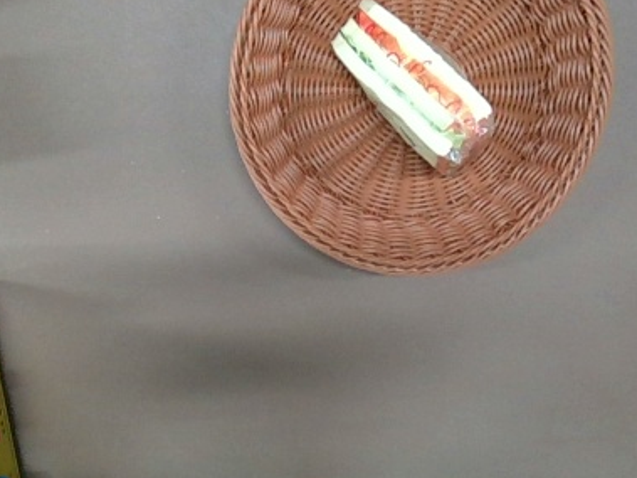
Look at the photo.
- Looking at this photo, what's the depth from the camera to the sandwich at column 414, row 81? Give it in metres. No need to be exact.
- 0.46 m
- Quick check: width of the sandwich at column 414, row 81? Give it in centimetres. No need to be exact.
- 6 cm
